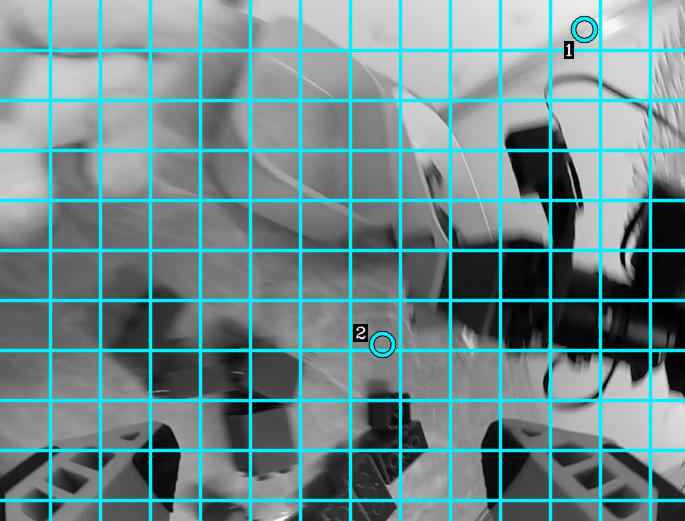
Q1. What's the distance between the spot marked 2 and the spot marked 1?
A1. 74.4 centimetres.

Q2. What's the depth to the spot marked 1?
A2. 44.9 centimetres.

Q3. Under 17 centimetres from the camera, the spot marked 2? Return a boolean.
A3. False

